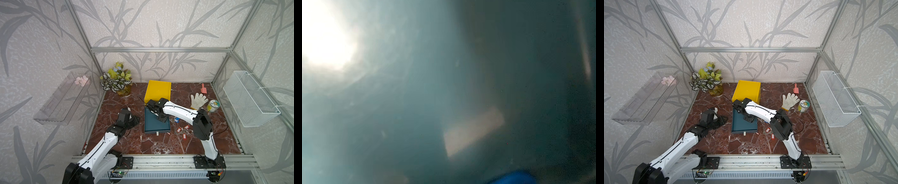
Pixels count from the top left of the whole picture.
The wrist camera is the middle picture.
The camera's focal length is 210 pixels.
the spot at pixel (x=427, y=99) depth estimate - 7 centimeters
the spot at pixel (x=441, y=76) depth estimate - 7 centimeters
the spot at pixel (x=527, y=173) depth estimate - 9 centimeters
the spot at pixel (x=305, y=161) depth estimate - 7 centimeters
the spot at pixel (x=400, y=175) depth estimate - 8 centimeters
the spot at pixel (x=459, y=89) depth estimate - 7 centimeters
